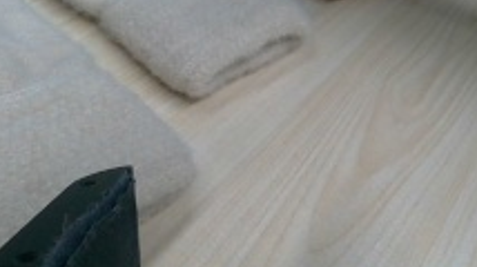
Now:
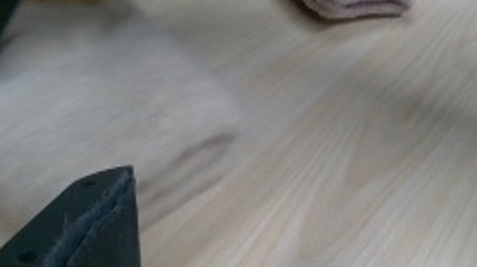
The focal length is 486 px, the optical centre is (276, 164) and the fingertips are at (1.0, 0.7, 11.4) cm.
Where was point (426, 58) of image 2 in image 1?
[438, 35]
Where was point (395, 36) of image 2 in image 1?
[405, 10]
